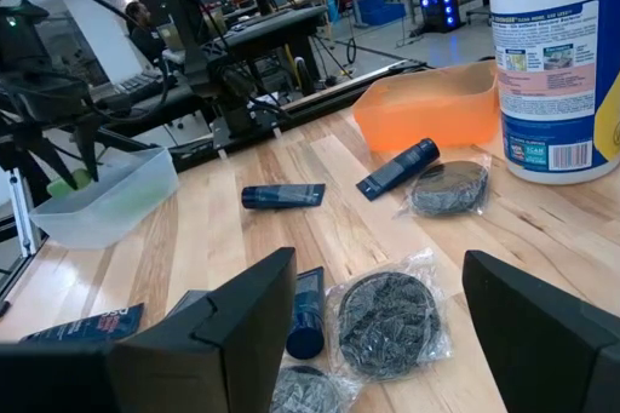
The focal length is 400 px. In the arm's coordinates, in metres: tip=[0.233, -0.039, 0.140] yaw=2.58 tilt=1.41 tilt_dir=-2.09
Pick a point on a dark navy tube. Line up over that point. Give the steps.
Dark navy tube: pixel (422, 153)
Going straight down, the gripper lands: below the picture
Error right in the picture ≈ 0.046 m
Error up in the picture ≈ 0.343 m
Picture right, in the arm's axes = (cos(yaw), sin(yaw)) = (cos(2.58), sin(2.58)) = (-0.846, 0.533)
Picture up, in the arm's axes = (-sin(yaw), cos(yaw)) = (-0.533, -0.846)
Move = error right · picture right + error up · picture up = 0.046 · (-0.846, 0.533) + 0.343 · (-0.533, -0.846) = (-0.222, -0.266) m
Goal = tip + move = (0.233, -0.039) + (-0.222, -0.266) = (0.011, -0.305) m
Distance to move = √((-0.222)² + (-0.266)²) = 0.346 m
Already lined up (within 0.02 m)? 0.346 ≥ 0.02, so no
